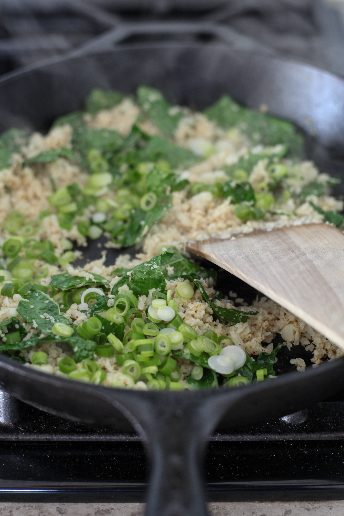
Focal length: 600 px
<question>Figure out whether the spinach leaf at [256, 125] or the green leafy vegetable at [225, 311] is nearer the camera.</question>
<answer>the green leafy vegetable</answer>
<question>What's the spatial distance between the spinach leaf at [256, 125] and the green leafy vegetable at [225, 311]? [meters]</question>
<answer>approx. 0.191 m</answer>
